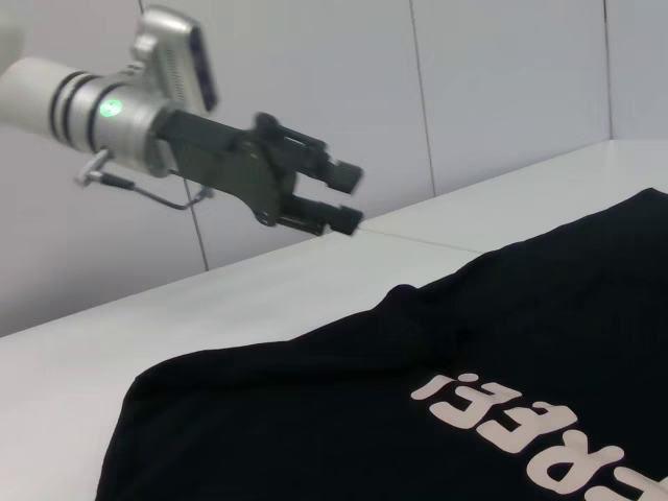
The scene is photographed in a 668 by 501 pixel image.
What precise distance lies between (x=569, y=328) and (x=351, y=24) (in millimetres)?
620

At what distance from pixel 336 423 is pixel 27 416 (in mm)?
267

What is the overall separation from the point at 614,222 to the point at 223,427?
0.501 metres

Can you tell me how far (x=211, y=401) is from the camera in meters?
0.457

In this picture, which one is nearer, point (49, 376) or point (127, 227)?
point (49, 376)

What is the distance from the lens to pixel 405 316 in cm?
54.2

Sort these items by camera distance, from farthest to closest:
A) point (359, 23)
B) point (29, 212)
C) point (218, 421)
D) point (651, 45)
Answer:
point (651, 45) → point (359, 23) → point (29, 212) → point (218, 421)

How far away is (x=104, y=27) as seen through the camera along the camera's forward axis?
0.789 metres

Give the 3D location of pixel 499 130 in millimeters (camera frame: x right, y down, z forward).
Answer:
(273, -209, 1089)

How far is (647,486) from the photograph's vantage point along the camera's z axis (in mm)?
299

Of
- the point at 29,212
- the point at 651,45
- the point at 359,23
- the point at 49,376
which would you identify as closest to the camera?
the point at 49,376

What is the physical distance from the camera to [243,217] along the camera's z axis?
3.013 ft

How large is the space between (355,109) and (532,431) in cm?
68.9

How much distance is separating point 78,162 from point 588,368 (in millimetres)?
658

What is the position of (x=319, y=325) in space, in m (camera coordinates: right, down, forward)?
(-0.019, 0.067, 0.580)

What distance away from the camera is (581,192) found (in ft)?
2.885

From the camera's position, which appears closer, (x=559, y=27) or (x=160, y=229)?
(x=160, y=229)

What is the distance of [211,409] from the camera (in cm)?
44.5

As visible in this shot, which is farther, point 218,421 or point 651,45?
point 651,45

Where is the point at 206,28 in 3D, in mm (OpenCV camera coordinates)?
(-177, -296, 843)

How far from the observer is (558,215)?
31.20 inches

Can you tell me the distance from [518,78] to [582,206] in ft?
1.179

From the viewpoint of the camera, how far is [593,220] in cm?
72.7
